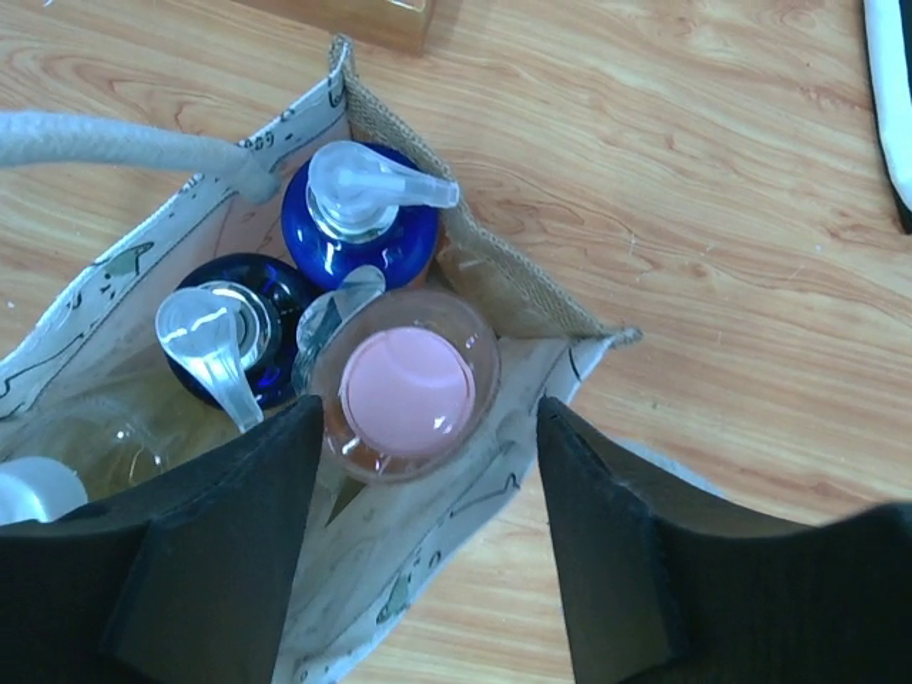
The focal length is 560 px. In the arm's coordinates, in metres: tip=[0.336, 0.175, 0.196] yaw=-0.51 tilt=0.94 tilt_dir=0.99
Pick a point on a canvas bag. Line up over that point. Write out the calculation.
Canvas bag: pixel (401, 533)
Where the gripper would land: (427, 411)
Gap right in the picture ≈ -0.006 m
Gap up in the picture ≈ -0.050 m
Picture right, in the arm's axes = (cos(yaw), sin(yaw)) = (cos(-0.51), sin(-0.51)) = (0.873, -0.488)
Picture up, in the arm's axes = (-sin(yaw), cos(yaw)) = (0.488, 0.873)
Move = gap right × picture right + gap up × picture up = -0.006 × (0.873, -0.488) + (-0.050) × (0.488, 0.873) = (-0.030, -0.041) m
New position = tip + move = (0.336, 0.175) + (-0.030, -0.041) = (0.306, 0.134) m
Length of the move = √((-0.030)² + (-0.041)²) = 0.051 m
Lined up before the move (within 0.02 m)? 0.051 ≥ 0.02, so no
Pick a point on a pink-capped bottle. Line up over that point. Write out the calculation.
Pink-capped bottle: pixel (406, 376)
Where the gripper would land: (427, 411)
Gap right in the picture ≈ -0.006 m
Gap up in the picture ≈ 0.009 m
Picture right, in the arm's axes = (cos(yaw), sin(yaw)) = (cos(-0.51), sin(-0.51)) = (0.873, -0.488)
Picture up, in the arm's axes = (-sin(yaw), cos(yaw)) = (0.488, 0.873)
Move = gap right × picture right + gap up × picture up = -0.006 × (0.873, -0.488) + 0.009 × (0.488, 0.873) = (-0.001, 0.011) m
New position = tip + move = (0.336, 0.175) + (-0.001, 0.011) = (0.335, 0.186) m
Length of the move = √((-0.001)² + 0.011²) = 0.011 m
Lined up before the move (within 0.02 m)? 0.011 < 0.02, so yes
